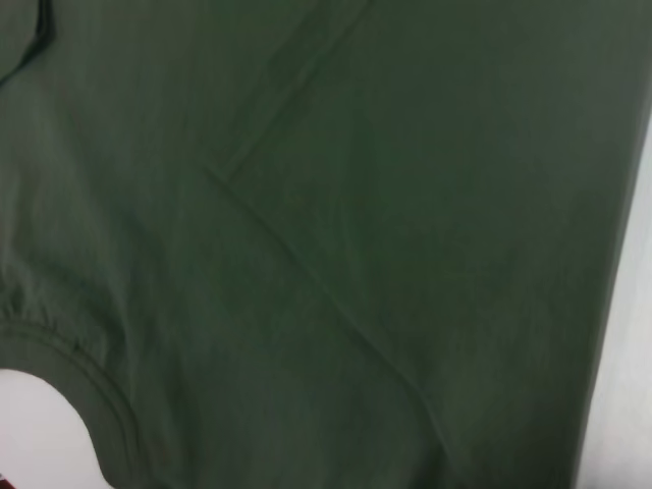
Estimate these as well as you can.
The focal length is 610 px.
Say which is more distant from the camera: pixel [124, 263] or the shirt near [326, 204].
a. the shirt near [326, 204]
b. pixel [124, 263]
b. pixel [124, 263]
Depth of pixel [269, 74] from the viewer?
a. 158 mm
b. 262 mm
b. 262 mm
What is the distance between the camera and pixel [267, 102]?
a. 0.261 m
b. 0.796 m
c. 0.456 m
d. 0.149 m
a. 0.261 m
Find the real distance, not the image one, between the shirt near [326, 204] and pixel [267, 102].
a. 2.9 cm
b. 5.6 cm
b. 5.6 cm
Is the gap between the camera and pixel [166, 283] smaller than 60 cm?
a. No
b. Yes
b. Yes
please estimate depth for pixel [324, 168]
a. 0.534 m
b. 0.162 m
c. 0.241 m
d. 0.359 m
c. 0.241 m
